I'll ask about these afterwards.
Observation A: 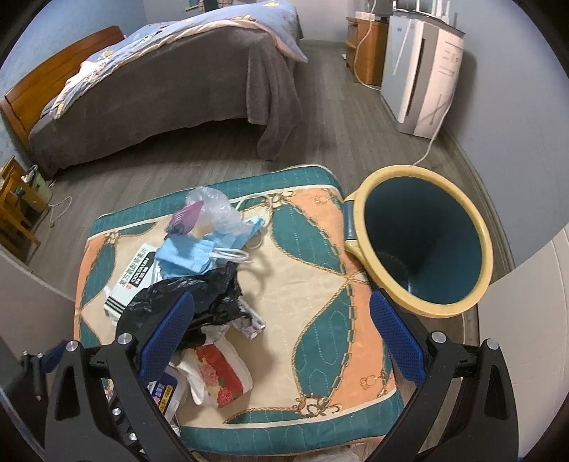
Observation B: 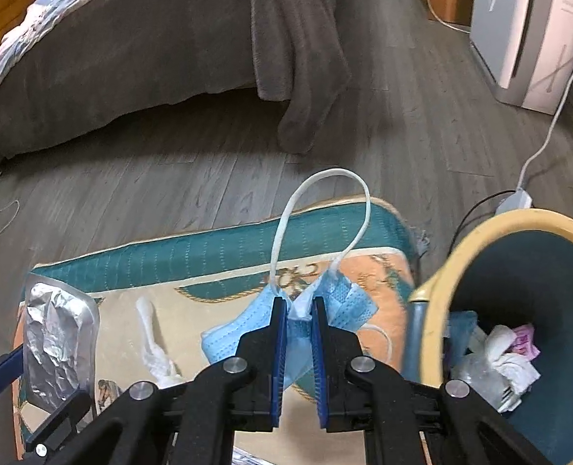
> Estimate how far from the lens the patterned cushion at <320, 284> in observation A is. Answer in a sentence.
The range from the camera to the patterned cushion at <320, 284> in observation A is 267 millimeters.
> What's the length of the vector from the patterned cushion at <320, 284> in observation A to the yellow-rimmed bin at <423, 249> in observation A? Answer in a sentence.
A straight line from the patterned cushion at <320, 284> in observation A to the yellow-rimmed bin at <423, 249> in observation A would be 314 millimeters long.
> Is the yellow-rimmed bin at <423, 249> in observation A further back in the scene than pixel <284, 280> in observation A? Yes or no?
Yes.
